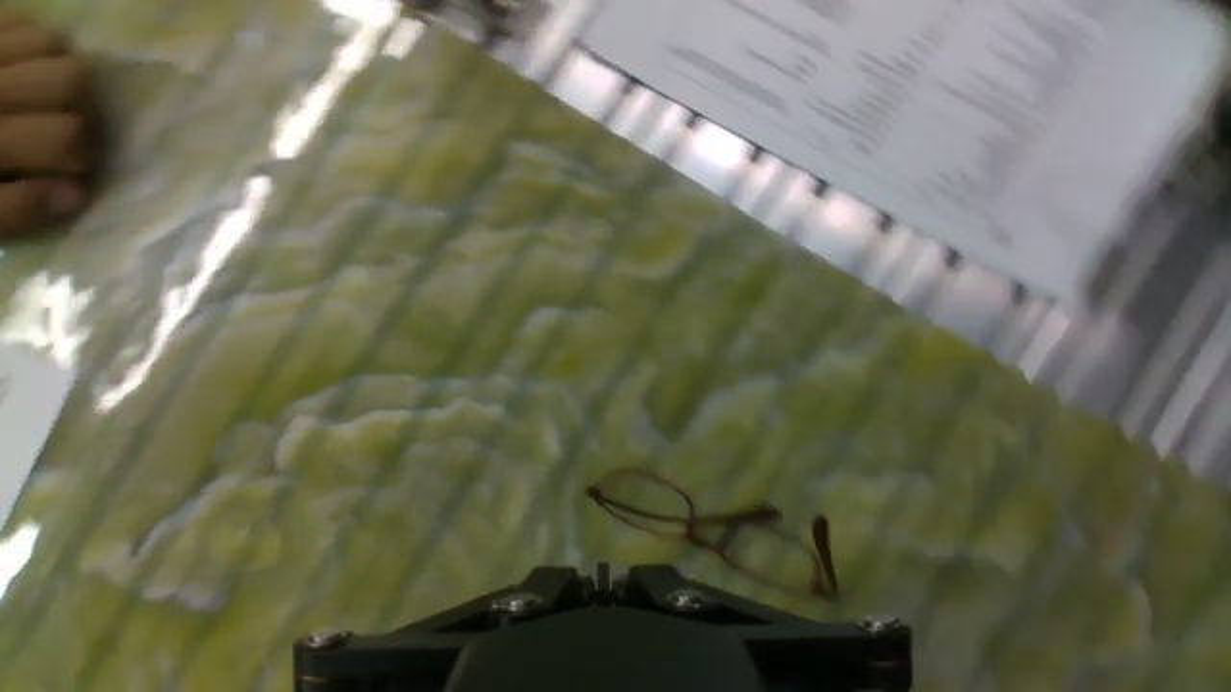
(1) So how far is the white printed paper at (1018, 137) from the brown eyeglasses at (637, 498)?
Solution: 11.0in
